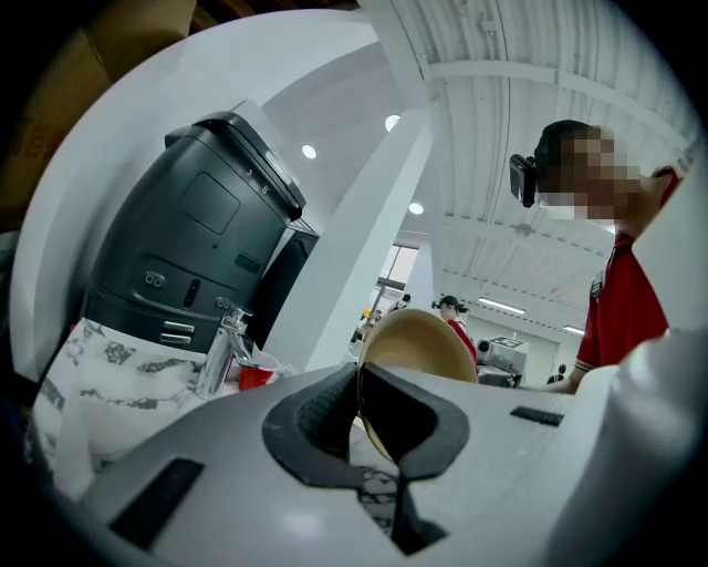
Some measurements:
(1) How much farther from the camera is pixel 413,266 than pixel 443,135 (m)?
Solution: About 4.67 m.
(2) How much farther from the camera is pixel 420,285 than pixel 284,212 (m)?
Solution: About 4.90 m.
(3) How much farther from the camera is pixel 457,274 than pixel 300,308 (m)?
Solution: About 3.04 m.
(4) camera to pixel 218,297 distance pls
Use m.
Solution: About 0.45 m.
